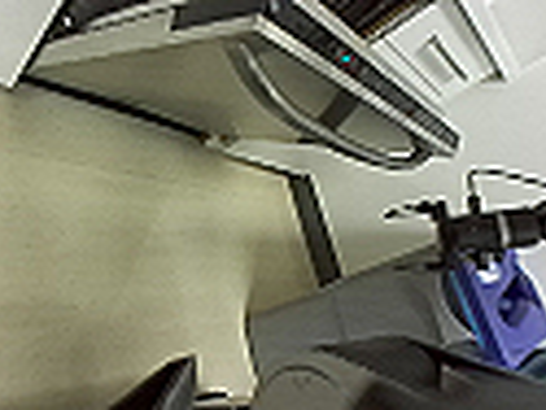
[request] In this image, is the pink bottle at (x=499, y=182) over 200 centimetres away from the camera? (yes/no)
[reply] I can't answer that: there isn't a pink bottle in the photo.
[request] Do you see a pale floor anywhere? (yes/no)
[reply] yes
